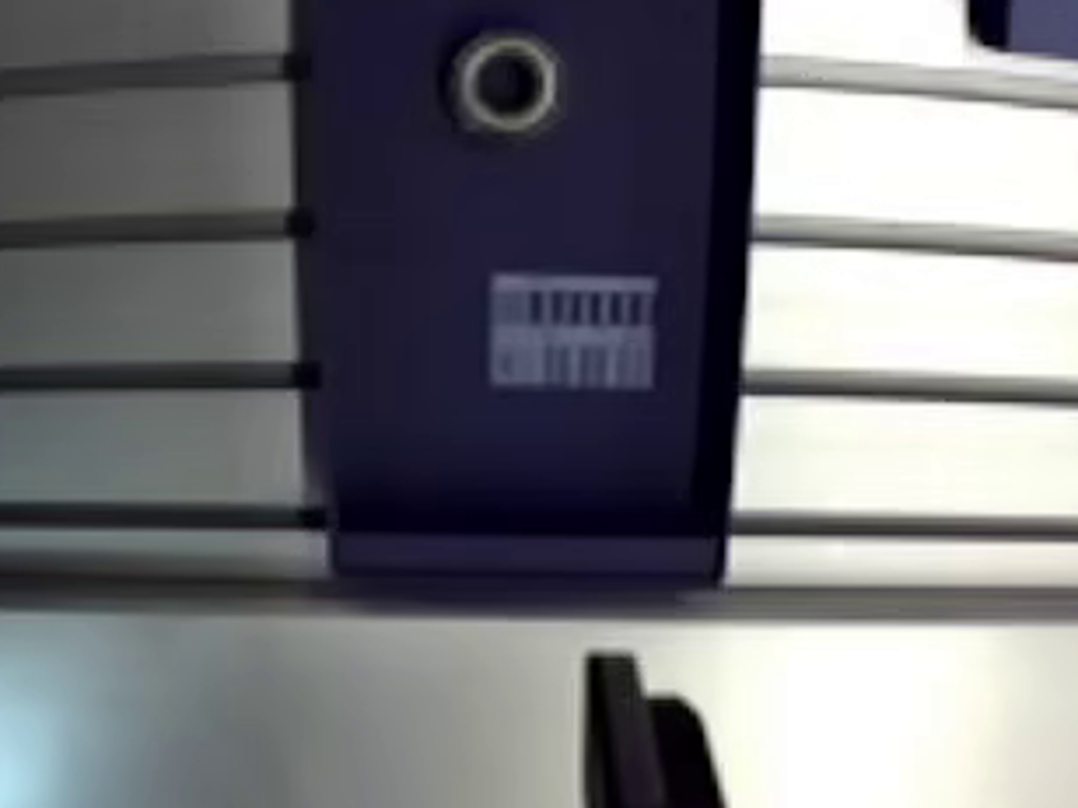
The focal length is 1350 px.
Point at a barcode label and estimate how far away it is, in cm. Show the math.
Pixel: (568, 320)
Endpoints: (490, 330), (651, 335)
Apparent span = √((651 - 490)² + (335 - 330)²) = 161 px
Real span ≈ 5.0 cm
Depth = focal length · real span / apparent span = 1350 · 5.0 / 161 = 41.9 cm
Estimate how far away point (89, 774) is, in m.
0.483
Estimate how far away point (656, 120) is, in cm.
38.6
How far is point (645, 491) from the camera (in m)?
0.434
